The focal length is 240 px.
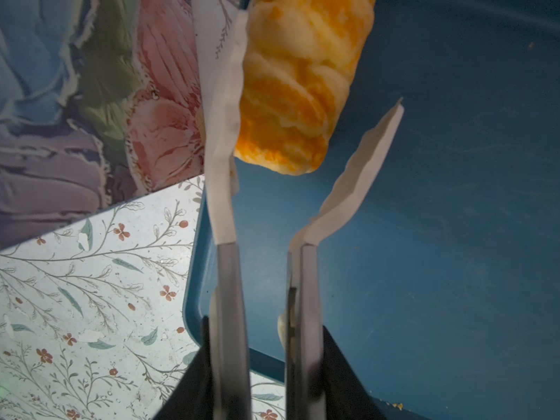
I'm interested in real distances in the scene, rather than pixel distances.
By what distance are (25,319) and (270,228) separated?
0.281 meters

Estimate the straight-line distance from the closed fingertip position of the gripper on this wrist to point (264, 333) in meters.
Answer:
0.113

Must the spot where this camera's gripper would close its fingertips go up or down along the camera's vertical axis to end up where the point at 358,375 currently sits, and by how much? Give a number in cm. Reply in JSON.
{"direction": "down", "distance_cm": 7.7}

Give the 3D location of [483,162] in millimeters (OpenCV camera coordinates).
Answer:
(120, -26, 142)

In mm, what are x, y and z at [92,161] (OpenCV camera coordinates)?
(-68, -17, 82)

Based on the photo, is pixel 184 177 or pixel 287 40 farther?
pixel 184 177

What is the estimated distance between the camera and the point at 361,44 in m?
0.111

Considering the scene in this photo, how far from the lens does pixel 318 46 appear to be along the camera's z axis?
0.105 metres

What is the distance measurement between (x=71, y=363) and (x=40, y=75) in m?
0.300

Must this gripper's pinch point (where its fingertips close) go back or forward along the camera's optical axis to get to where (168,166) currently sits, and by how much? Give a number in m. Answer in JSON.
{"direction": "forward", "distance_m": 0.031}

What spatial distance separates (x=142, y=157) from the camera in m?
0.107

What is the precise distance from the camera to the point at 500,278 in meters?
0.159

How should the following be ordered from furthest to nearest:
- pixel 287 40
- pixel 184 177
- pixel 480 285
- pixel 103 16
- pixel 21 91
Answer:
1. pixel 480 285
2. pixel 184 177
3. pixel 287 40
4. pixel 103 16
5. pixel 21 91

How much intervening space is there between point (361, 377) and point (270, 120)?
201 millimetres

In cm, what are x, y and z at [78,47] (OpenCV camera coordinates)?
(-6.9, -5.2, 7.6)

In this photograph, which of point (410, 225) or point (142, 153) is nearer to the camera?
point (142, 153)

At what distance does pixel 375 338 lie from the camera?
184mm

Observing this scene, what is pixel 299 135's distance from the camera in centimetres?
11.0

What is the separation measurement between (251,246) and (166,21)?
13.7 cm

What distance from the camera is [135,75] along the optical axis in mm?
104

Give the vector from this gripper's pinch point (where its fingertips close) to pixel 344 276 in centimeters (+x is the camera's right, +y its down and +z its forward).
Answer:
(5.1, -0.3, 7.7)

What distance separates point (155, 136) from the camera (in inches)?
4.62

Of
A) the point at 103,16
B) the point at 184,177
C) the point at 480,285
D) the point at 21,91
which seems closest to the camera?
the point at 21,91

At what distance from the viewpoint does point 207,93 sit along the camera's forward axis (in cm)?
15.2

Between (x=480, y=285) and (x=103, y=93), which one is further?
(x=480, y=285)

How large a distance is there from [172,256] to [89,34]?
0.149 metres
